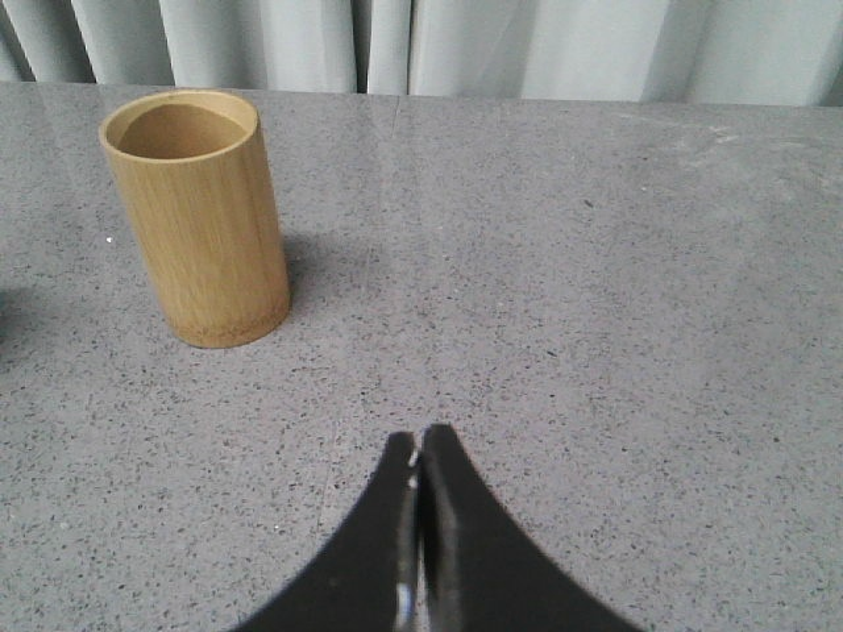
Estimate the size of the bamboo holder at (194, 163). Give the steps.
True size ≈ 14.7 cm
Edge pixels: (166, 92), (255, 338)
Size in the image = √((255 − 166)² + (338 − 92)²) = 262 px
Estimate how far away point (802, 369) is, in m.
0.38
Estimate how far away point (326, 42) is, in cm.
63.3
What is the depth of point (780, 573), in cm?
29.2
